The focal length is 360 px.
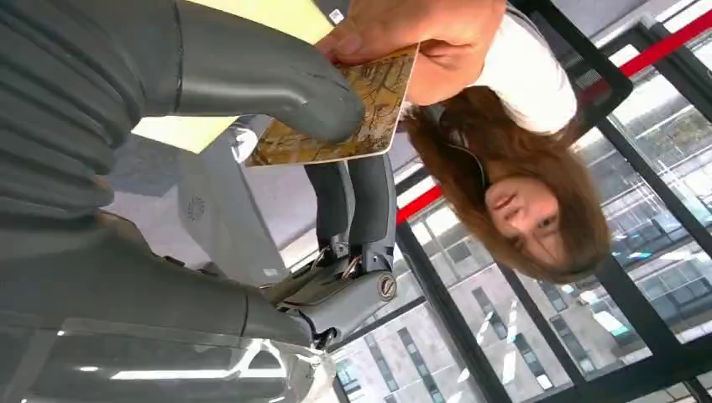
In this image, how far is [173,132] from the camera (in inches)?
24.56

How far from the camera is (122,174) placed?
1569mm

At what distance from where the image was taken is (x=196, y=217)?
4.378 feet

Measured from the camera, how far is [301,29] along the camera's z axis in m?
0.58

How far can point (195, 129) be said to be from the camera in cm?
64.4

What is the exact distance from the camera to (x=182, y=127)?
624 mm

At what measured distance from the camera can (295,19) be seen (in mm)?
563
